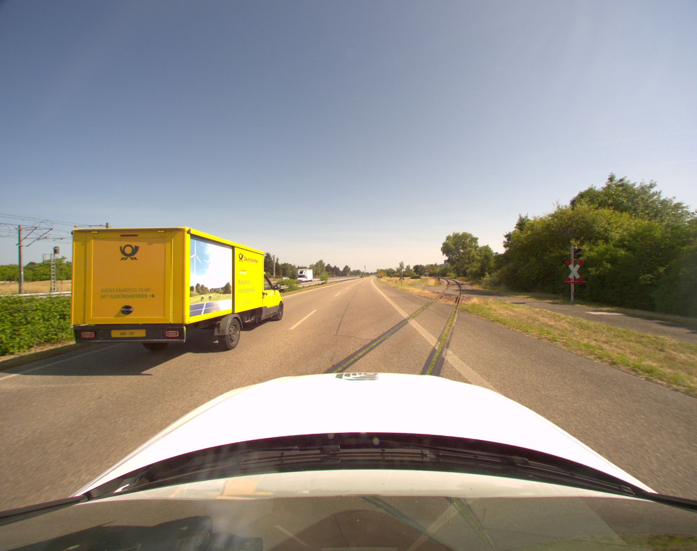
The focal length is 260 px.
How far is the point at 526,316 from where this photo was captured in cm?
890

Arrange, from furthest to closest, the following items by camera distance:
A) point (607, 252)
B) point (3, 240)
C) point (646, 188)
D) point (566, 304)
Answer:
point (646, 188) → point (607, 252) → point (566, 304) → point (3, 240)

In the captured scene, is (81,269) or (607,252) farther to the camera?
(607,252)

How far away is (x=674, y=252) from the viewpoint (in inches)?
441

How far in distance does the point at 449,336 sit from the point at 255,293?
4.95 m

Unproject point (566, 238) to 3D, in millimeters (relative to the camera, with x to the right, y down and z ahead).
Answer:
(14485, -2375, 17737)

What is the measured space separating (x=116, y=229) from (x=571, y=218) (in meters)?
22.8

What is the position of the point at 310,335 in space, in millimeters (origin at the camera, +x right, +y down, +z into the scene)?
(-1057, 1503, 6430)

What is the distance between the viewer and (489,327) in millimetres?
6985

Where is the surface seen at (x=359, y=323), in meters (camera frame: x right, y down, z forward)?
(0.17, 1.45, 7.74)

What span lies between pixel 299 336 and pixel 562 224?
20.0 m

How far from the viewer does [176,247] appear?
3.77 m

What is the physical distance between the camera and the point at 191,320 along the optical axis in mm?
4175

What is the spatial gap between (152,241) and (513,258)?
990 inches

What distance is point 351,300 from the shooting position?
14.6m

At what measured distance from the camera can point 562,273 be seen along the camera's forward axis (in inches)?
680

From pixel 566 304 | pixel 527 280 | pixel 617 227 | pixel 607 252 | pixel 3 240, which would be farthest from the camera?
pixel 527 280

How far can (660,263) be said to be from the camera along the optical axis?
476 inches

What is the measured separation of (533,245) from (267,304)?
70.9 ft

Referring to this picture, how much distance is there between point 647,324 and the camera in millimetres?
7548

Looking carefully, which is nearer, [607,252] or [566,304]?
[566,304]

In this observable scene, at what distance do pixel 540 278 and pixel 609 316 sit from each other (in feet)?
37.5

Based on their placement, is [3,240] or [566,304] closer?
[3,240]
